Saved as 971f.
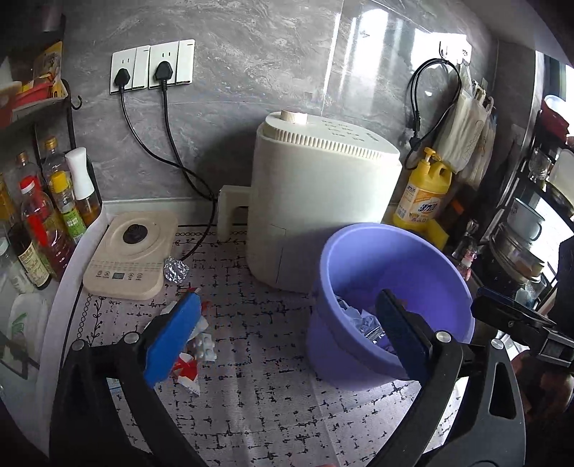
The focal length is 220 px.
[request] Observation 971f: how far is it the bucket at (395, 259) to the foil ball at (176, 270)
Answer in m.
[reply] 0.336
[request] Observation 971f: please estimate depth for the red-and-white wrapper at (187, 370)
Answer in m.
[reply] 0.227
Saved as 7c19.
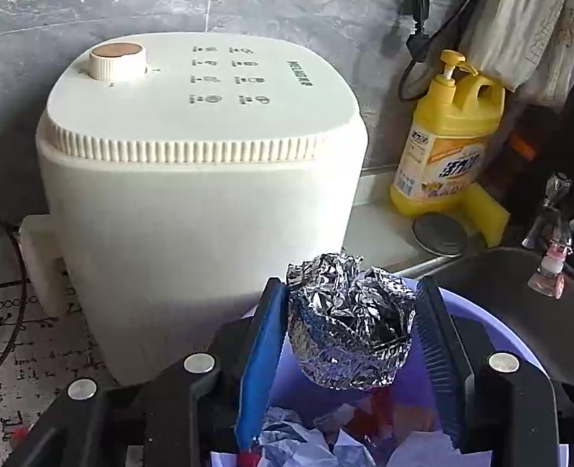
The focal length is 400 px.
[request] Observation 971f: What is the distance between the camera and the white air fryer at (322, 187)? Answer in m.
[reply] 0.245
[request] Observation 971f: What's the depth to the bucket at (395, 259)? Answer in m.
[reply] 0.288
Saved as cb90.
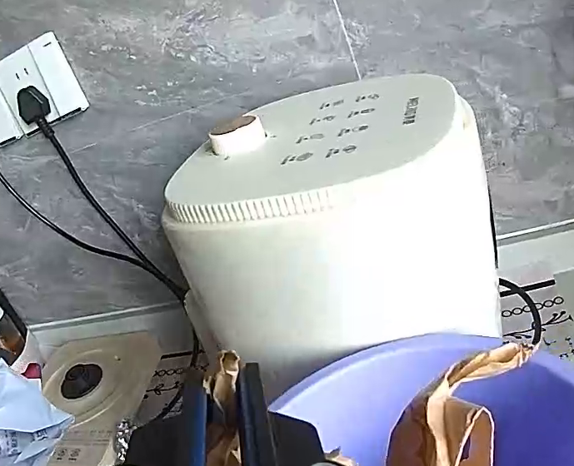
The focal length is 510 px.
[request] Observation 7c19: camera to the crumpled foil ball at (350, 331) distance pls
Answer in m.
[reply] 0.120
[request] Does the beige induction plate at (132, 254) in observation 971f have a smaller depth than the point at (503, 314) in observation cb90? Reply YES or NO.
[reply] YES.
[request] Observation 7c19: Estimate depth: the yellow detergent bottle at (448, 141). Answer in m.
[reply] 0.478
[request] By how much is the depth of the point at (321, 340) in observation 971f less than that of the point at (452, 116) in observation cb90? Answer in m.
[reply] 0.059
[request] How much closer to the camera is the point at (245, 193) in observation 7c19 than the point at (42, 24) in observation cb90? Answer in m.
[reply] 0.247
